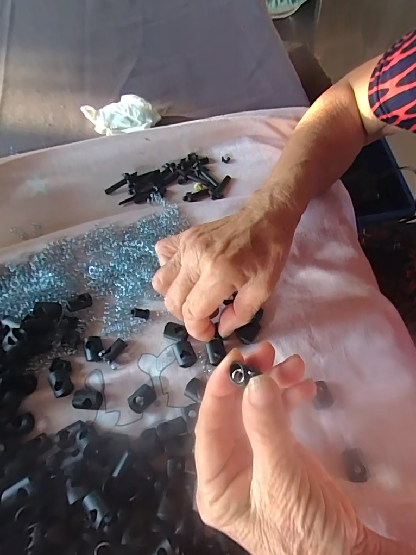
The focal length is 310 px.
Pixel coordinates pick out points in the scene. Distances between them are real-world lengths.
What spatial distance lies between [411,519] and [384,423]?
0.059m

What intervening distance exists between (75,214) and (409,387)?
352 mm

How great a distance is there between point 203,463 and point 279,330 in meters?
0.125

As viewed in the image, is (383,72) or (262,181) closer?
(383,72)

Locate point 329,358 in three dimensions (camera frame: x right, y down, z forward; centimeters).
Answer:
(10.1, 6.6, 24.1)

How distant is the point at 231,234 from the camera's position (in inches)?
8.55

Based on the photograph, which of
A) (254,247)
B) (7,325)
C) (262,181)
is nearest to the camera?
(254,247)

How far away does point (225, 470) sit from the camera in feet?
0.531

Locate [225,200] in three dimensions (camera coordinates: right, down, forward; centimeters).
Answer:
(2.0, -7.9, 32.0)

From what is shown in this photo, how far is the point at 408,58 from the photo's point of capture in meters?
0.233

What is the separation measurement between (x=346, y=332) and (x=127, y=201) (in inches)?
9.99

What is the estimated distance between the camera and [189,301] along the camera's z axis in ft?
0.729

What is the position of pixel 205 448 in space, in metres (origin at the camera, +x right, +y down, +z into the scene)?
(0.000, 0.092, 0.164)

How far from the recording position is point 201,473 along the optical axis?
0.162 m

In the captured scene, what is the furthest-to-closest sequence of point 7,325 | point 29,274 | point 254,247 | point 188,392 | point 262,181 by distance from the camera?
point 262,181
point 29,274
point 7,325
point 188,392
point 254,247

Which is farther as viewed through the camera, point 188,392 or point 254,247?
point 188,392

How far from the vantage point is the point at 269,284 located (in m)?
0.226

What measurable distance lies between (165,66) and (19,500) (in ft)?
1.587

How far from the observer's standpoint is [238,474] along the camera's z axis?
0.162 m

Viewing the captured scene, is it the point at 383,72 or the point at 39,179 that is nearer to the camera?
the point at 383,72

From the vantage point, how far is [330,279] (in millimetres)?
270

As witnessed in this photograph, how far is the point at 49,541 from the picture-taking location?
7.63 inches

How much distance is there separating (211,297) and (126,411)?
0.389 ft
